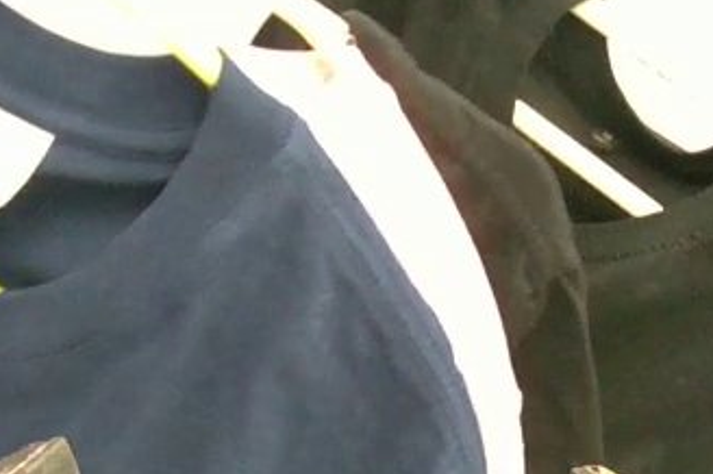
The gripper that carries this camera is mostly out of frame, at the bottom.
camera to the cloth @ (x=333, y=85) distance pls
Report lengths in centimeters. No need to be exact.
32
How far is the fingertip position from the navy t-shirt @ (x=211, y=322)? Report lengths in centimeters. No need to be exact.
10
